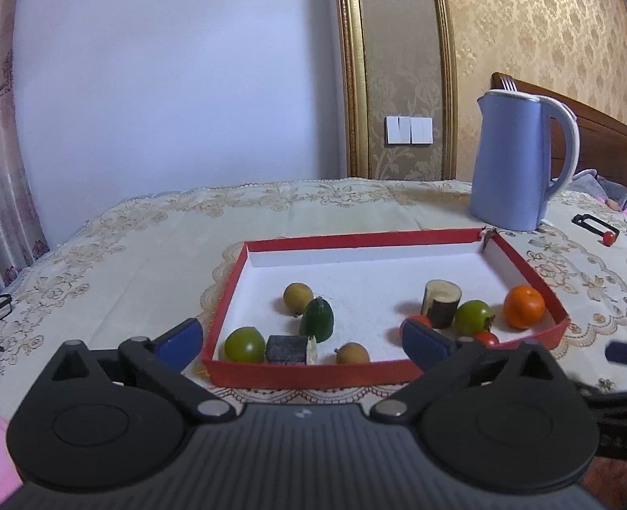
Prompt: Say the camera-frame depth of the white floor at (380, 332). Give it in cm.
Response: About 25.6 centimetres.

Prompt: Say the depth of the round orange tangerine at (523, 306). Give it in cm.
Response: About 22.5 centimetres.

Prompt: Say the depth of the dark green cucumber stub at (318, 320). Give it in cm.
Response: About 23.6 centimetres.

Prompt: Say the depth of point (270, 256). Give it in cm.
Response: About 35.5 centimetres.

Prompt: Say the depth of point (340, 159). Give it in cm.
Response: About 95.7 centimetres.

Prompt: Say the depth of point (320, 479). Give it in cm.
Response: About 4.2 centimetres.

